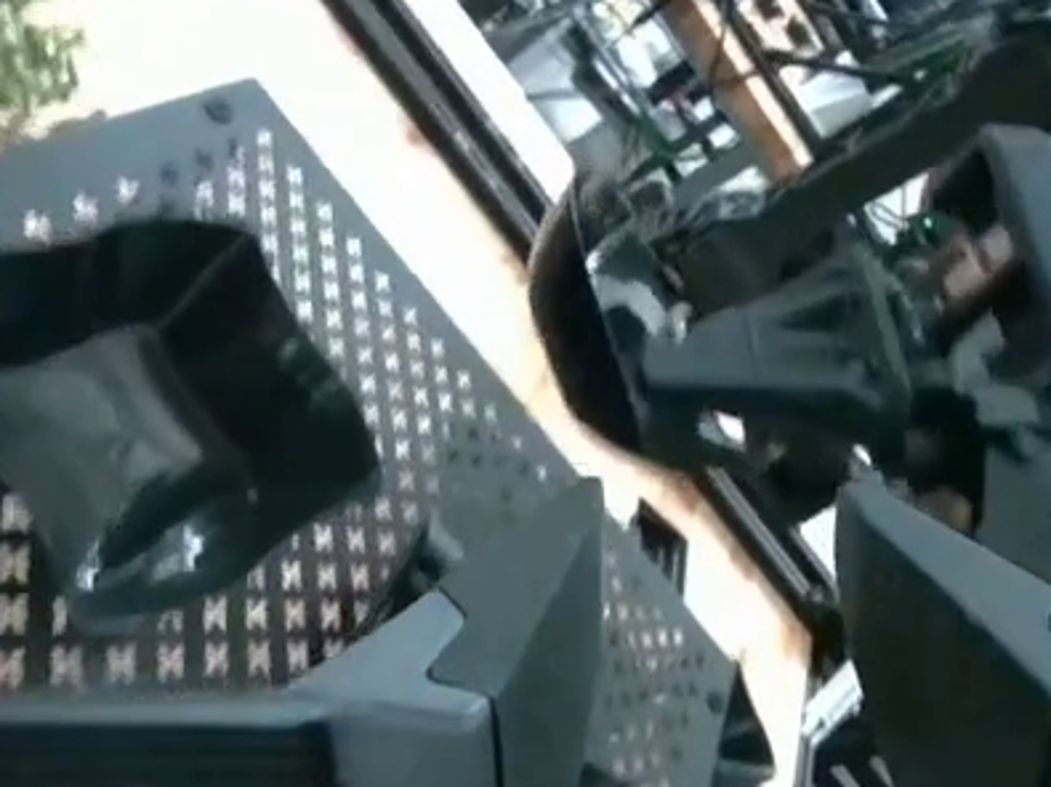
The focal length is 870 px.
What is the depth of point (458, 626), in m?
0.07
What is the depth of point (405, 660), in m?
0.06
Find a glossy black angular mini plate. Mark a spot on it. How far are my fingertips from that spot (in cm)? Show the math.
Where the fingertips would meet: at (737, 528), depth ≈ 11.0 cm
Glossy black angular mini plate: at (147, 394), depth ≈ 22.5 cm
Forward = object depth - fingertip depth = 22.5 - 11.0 = 11.5 cm
Right of the fingertips ≈ -14.4 cm
Down from the fingertips ≈ -1.5 cm
Straight-line distance = sqrt(forward^2 + right^2 + down^2) = sqrt(11.5^2 + (-14.4)^2 + (-1.5)^2) = 18.5 cm
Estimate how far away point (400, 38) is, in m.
0.66
